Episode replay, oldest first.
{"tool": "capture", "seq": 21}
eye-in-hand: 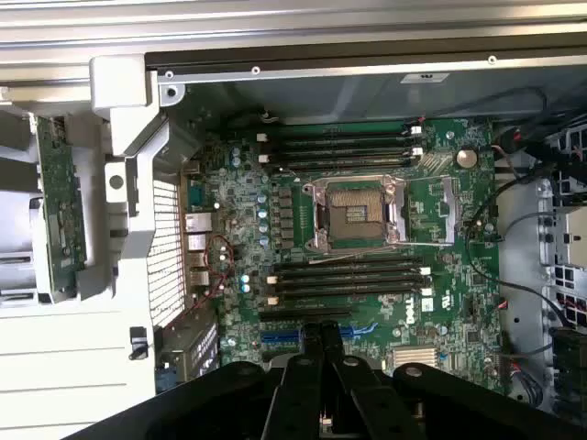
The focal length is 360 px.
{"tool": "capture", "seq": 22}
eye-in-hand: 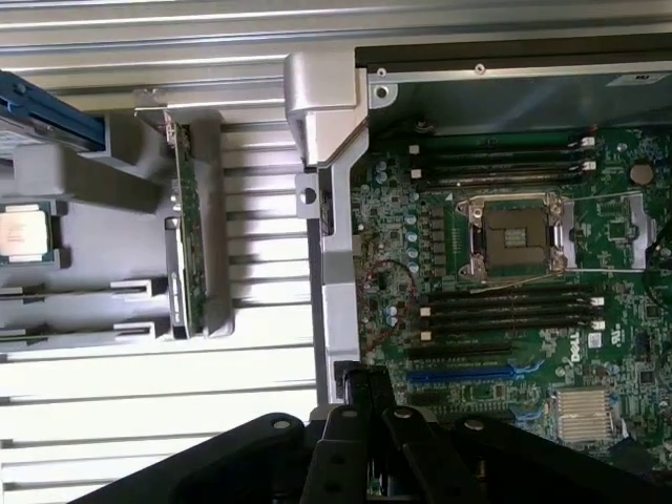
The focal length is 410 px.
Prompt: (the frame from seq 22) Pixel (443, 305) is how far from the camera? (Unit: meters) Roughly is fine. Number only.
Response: 0.36

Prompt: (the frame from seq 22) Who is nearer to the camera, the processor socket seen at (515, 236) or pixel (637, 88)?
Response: pixel (637, 88)

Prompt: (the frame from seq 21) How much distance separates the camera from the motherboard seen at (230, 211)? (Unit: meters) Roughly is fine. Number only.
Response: 0.36

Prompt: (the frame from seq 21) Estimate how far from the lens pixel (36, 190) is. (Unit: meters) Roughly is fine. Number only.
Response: 0.36

